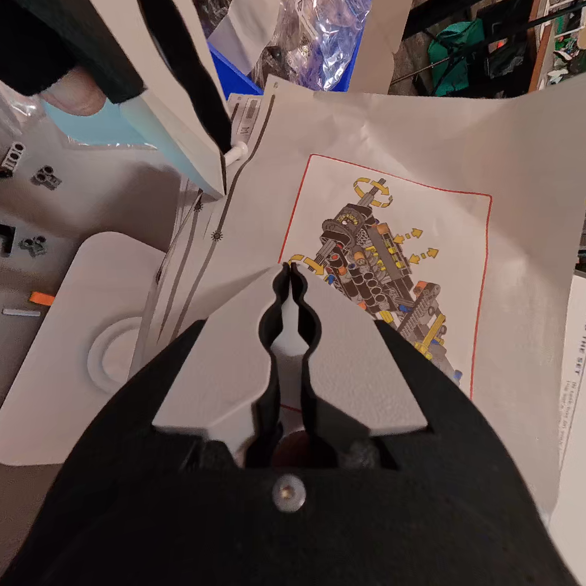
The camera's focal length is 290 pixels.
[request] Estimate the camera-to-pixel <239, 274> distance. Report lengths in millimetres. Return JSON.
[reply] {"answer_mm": 142}
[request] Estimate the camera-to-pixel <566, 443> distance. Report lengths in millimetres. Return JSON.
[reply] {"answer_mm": 170}
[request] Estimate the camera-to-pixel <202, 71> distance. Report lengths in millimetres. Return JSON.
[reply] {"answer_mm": 138}
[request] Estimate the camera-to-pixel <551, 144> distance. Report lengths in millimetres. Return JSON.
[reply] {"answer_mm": 157}
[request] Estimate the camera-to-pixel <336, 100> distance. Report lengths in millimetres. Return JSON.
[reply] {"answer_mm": 195}
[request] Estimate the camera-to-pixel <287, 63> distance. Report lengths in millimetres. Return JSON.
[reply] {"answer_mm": 278}
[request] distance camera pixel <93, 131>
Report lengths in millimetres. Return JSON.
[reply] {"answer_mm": 123}
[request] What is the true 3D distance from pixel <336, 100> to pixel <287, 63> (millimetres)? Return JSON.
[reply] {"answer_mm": 127}
